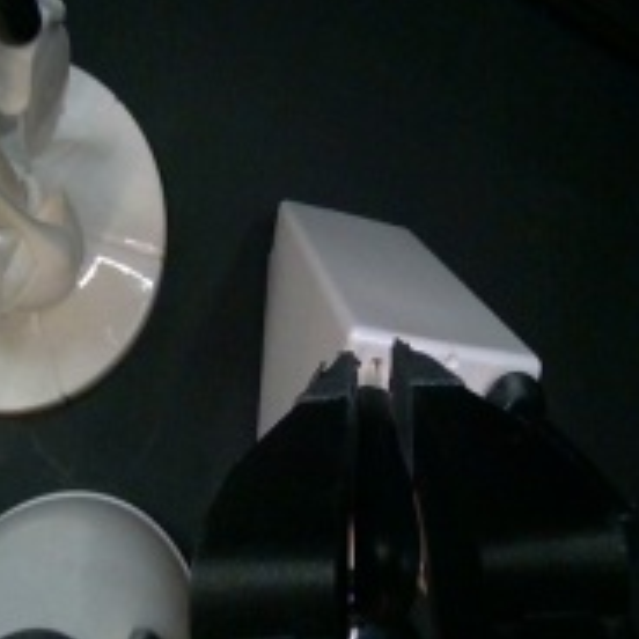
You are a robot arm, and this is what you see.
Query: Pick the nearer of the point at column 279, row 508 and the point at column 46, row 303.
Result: point at column 279, row 508
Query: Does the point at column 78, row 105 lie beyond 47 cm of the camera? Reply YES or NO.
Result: NO.
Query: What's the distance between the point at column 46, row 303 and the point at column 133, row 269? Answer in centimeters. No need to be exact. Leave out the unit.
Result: 6
